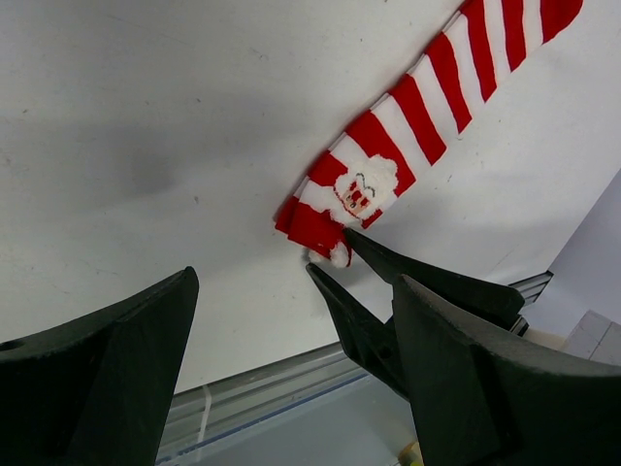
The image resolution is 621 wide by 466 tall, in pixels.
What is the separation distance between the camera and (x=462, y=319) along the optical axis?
97 millimetres

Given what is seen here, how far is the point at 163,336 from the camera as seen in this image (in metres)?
0.116

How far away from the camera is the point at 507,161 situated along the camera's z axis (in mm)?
367

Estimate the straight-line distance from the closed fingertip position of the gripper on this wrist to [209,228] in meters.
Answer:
0.084

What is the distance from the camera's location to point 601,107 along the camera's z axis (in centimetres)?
41.7

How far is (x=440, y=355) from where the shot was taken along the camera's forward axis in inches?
3.78

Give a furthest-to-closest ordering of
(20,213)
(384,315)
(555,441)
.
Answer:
1. (384,315)
2. (20,213)
3. (555,441)

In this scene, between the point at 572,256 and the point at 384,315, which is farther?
the point at 572,256

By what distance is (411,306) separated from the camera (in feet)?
0.403

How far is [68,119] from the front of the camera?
0.146 metres

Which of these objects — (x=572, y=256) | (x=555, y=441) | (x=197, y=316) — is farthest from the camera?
(x=572, y=256)

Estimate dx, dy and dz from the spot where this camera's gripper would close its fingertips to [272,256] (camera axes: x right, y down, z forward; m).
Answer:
(-0.019, -0.003, 0.107)

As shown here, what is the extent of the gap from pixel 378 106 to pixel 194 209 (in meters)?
0.122

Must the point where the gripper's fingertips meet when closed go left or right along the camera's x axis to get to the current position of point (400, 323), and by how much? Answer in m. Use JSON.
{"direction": "right", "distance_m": 0.039}

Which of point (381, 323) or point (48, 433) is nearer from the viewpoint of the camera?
point (48, 433)

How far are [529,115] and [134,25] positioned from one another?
33.2 centimetres

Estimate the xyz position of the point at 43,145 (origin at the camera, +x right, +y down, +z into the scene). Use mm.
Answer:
(-104, -35, 147)

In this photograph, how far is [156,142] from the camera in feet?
0.558

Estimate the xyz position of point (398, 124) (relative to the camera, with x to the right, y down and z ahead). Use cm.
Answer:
(5.5, -6.9, 23.5)

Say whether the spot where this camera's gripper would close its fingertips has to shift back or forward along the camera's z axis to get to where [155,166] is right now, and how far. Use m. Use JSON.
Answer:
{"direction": "forward", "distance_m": 0.027}

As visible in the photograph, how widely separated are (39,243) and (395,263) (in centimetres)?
19.8

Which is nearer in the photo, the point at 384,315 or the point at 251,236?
the point at 251,236

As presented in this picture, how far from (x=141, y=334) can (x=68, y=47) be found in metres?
0.108

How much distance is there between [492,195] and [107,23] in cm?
36.6

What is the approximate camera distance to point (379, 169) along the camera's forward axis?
247 mm

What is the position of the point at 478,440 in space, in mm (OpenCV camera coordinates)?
(33, 40, 74)

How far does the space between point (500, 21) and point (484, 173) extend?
0.144m
